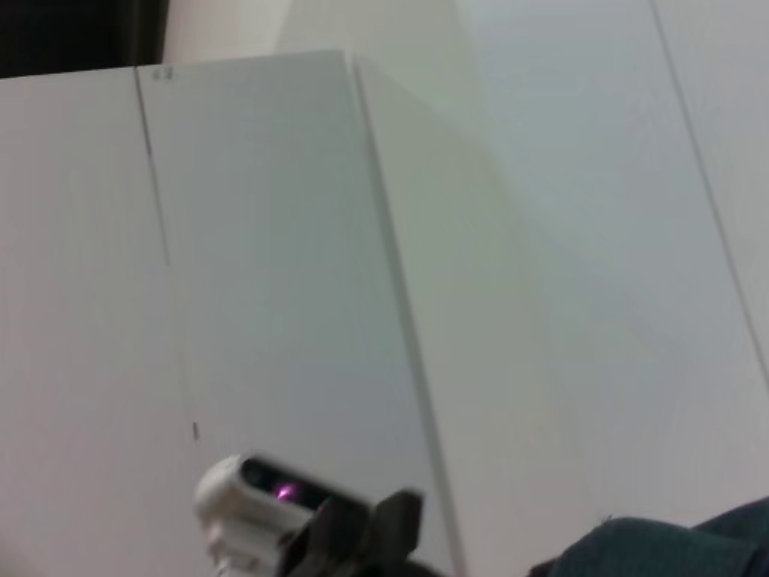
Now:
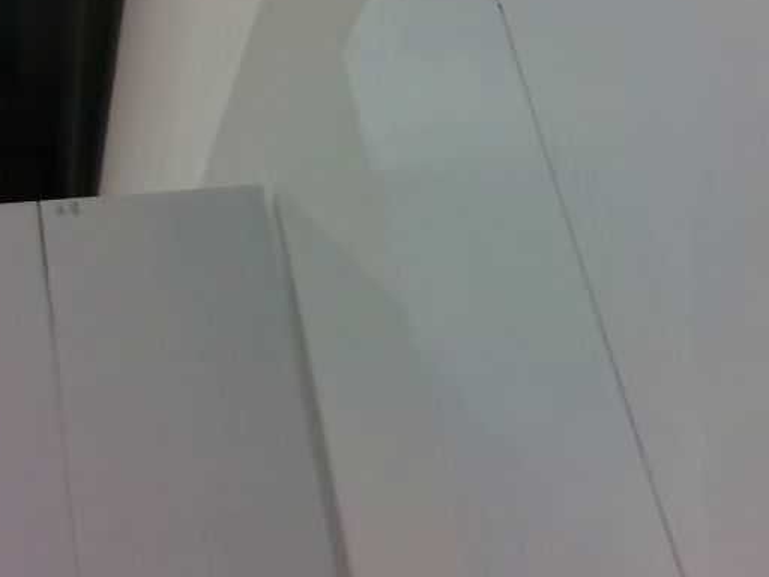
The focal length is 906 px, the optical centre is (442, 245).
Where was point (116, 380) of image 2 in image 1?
[218, 233]
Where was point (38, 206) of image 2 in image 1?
[135, 72]
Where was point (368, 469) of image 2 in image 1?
[456, 309]
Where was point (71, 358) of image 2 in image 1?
[176, 213]
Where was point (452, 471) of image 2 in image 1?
[542, 301]
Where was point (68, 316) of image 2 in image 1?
[170, 174]
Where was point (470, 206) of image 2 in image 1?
[565, 52]
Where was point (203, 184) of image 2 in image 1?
[276, 53]
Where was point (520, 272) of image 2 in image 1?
[615, 111]
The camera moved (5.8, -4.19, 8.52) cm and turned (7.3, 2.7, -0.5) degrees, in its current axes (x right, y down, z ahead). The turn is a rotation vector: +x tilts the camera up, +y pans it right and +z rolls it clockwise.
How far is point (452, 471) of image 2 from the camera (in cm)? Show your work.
In image 1: (542, 301)
Lens distortion: small
Corrected for the turn = (542, 301) rotated by (-7.3, -2.7, 0.5) degrees = (499, 419)
Shift in y = 419 − 471 = -52 px
Pixels from centre = 419 − 245 = 174 px
Depth = (focal length × move down − pixels from centre × move ahead) / shift = (906 × (-4.19) − 174 × 8.52) / (-52) = (-3796.14 − 1482.48) / (-52) = -5278.62 / (-52) = 101.5 cm
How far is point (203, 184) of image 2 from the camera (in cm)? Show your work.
In image 1: (276, 53)
Lens distortion: small
Corrected for the turn = (276, 53) rotated by (-7.3, -2.7, 0.5) degrees = (236, 168)
Shift in x = 236 − 203 = 33 px
Pixels from centre = 236 − 442 = -206 px
Depth = (focal length × move right − pixels from centre × move ahead) / shift = (906 × 5.8 − (-206) × 8.52) / 33 = (5254.8 − (-1755.12)) / 33 = 7009.92 / 33 = 212.4 cm
